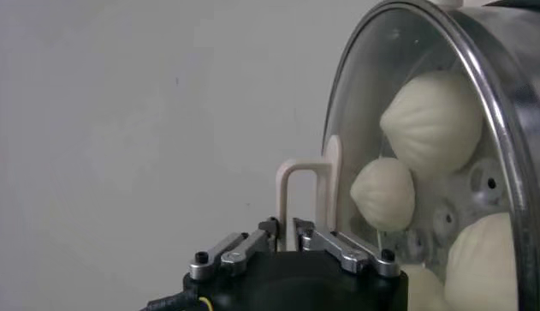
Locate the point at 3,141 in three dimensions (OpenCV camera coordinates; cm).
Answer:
(-49.5, -2.5, 52.0)

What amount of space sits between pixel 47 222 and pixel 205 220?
304mm

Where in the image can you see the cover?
[397, 101]

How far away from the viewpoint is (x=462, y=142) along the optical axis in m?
0.198

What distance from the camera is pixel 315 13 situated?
50.6 centimetres

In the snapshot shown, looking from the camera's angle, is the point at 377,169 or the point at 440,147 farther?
the point at 377,169

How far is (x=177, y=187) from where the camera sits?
530 millimetres

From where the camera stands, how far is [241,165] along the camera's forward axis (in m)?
0.529

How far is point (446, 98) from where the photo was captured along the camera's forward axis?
19.4cm

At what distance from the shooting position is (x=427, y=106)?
20.0cm

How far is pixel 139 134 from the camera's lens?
520mm

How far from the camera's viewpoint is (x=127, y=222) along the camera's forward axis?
1.757 ft

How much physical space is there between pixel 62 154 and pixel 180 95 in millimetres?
250

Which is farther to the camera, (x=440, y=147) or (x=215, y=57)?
(x=215, y=57)

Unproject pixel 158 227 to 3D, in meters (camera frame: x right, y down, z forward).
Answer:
(-0.214, 0.138, 0.537)

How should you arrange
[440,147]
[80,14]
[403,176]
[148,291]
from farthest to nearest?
1. [148,291]
2. [80,14]
3. [403,176]
4. [440,147]

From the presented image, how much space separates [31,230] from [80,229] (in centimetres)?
9.5

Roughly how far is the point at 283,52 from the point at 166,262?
45.6cm
